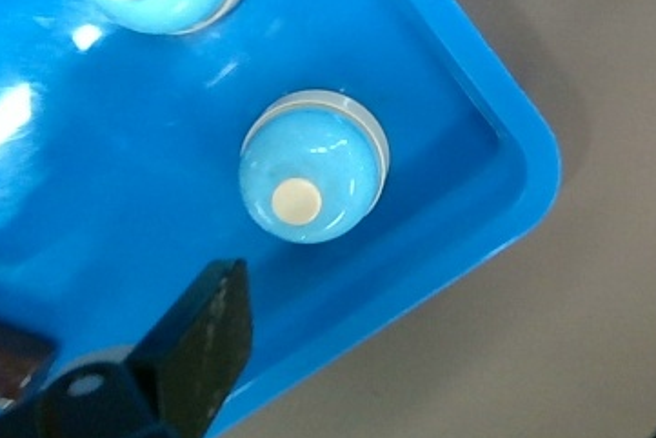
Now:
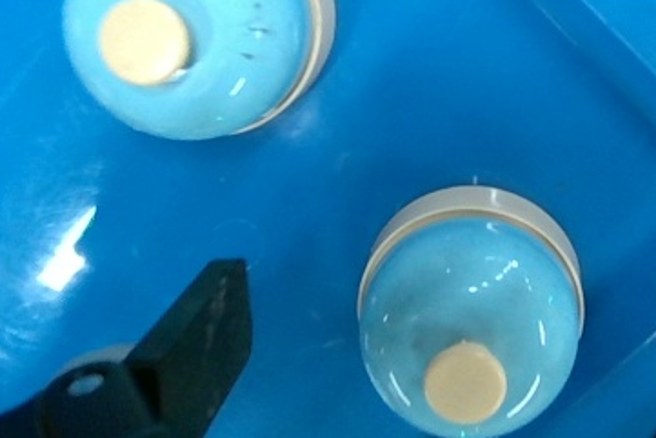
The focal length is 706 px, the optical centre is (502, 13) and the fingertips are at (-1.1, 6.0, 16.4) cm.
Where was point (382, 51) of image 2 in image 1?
out of view
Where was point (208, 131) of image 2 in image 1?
[158, 29]
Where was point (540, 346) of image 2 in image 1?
[349, 192]
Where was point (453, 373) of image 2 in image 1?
[290, 195]
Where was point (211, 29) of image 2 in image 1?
out of view
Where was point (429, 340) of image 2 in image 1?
[279, 174]
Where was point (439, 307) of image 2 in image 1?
[290, 156]
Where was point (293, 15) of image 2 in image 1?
out of view
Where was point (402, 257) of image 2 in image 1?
[273, 124]
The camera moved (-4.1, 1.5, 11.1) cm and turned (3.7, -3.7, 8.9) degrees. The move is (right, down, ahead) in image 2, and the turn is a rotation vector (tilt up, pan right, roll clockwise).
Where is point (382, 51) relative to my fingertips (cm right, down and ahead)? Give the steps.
Same point in image 1: out of view, so can't triangulate
Depth: about 19.7 cm
Right of the camera = (x - centre x) * depth / focal length = (382 - 502) * 19.7 / 706 = -3.3 cm
Down from the camera = (y - centre y) * depth / focal length = (51 - 13) * 19.7 / 706 = 1.1 cm
From the fingertips = (right, down, depth) - fingertips = (-3.3, 1.1, 19.7) - (-1.1, 6.0, 16.4) = (-2.2, -4.9, 3.3) cm
Between the fingers? no
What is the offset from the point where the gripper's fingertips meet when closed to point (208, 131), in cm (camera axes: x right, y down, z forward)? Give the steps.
Same point in image 1: (158, 29)
Lens distortion: small
With the camera's turn undone = (158, 29) rotated by (-3.7, 3.7, -8.9) degrees = (221, 122)
Parallax in x = 221 - 208 = 13 px
Pixels from centre = 221 - 502 = -281 px
Depth = (focal length * move right - pixels from centre * move ahead) / parallax = (706 * (-4.1) - (-281) * 11.1) / 13 = (-2894.6 - (-3119.1)) / 13 = 224.5 / 13 = 17.3 cm
Right of the camera = (x - centre x) * depth / focal length = (208 - 502) * 17.3 / 706 = -7.2 cm
Down from the camera = (y - centre y) * depth / focal length = (131 - 13) * 17.3 / 706 = 2.9 cm
From the fingertips = (right, down, depth) - fingertips = (-7.2, 2.9, 17.3) - (-1.1, 6.0, 16.4) = (-6.1, -3.1, 0.9) cm
Between the fingers? no
